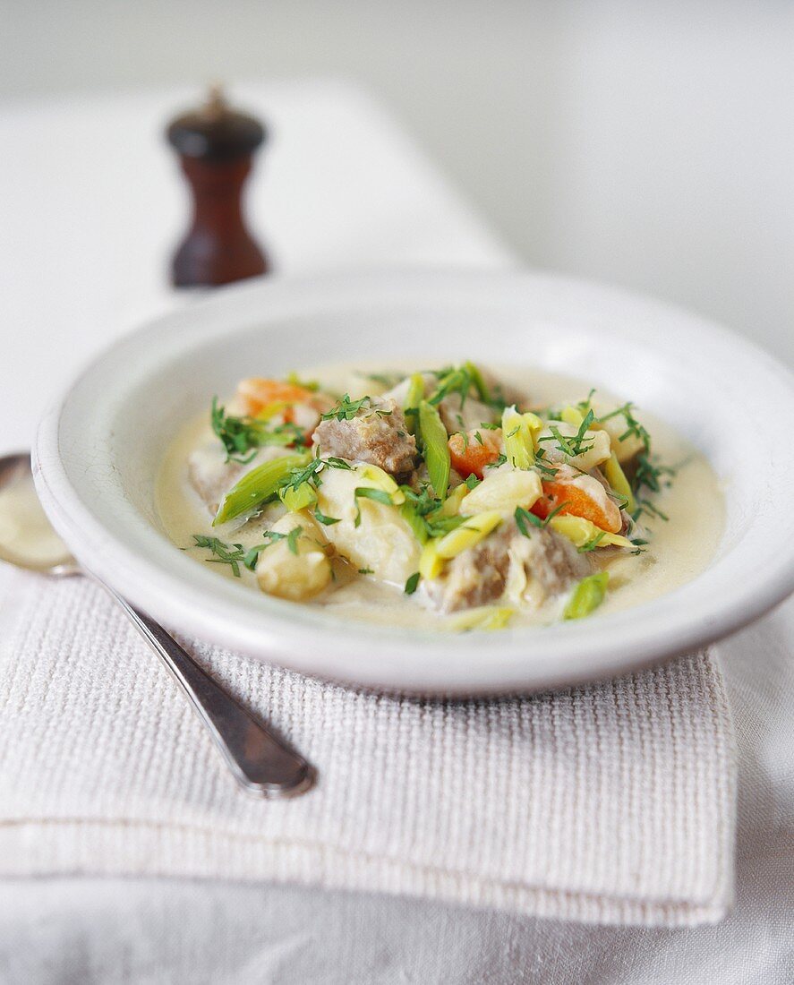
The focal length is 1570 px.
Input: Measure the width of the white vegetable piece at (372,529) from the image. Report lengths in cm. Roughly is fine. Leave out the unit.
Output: 2
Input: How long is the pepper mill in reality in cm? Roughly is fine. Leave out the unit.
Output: 9
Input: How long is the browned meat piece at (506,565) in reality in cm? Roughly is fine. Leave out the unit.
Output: 5
